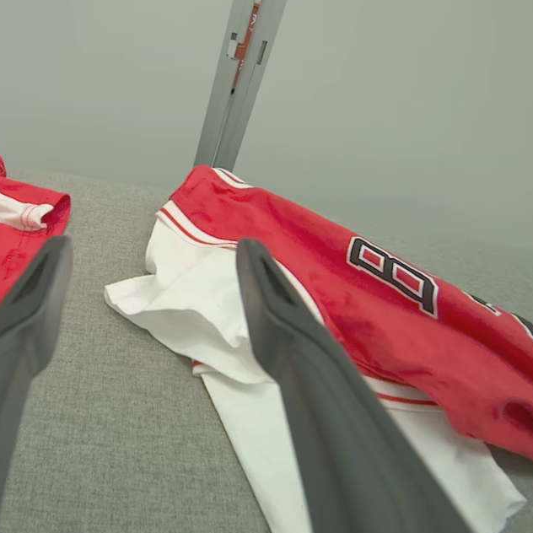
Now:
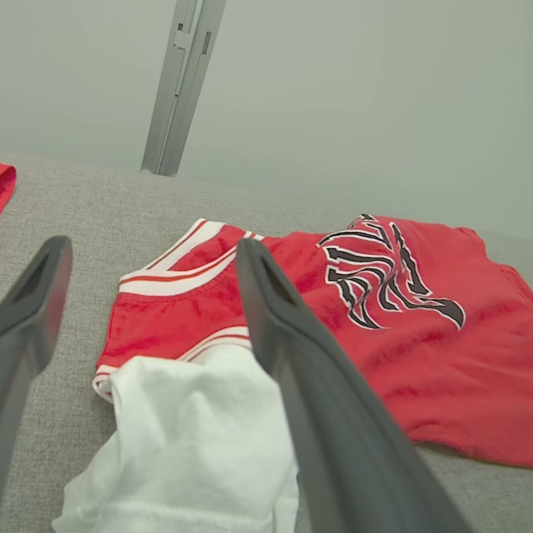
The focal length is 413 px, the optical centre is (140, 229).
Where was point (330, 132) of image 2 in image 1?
[395, 146]
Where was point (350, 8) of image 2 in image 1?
[421, 11]
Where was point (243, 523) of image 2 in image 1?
out of view
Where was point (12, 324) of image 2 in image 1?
on the gripper
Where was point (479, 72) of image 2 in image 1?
out of view
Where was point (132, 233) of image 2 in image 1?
hidden
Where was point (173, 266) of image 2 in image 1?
hidden
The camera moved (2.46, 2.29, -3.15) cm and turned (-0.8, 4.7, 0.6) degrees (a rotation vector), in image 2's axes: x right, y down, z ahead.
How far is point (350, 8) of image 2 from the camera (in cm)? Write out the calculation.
Same point in image 1: (421, 11)
Lens distortion: too large to triangulate
Depth: about 66.0 cm
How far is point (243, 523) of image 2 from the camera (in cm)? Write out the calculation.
Same point in image 1: out of view, so can't triangulate
Depth: about 16.0 cm
